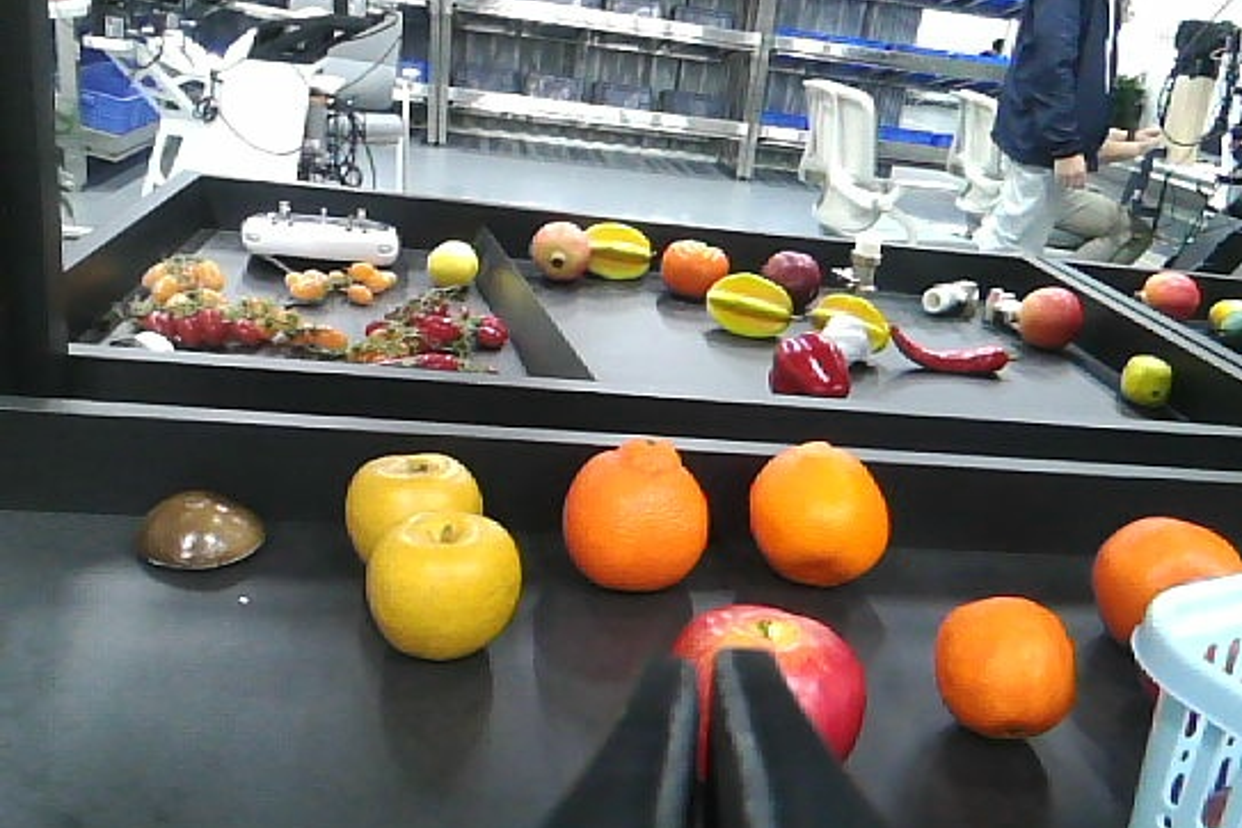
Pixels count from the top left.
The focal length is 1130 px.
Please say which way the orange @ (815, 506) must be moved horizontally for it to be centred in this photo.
left

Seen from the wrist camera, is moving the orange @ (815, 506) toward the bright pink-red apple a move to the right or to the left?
right

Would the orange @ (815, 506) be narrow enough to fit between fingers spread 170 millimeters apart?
yes

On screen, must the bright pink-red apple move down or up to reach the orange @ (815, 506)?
down

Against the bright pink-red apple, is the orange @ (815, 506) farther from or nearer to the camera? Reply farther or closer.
closer

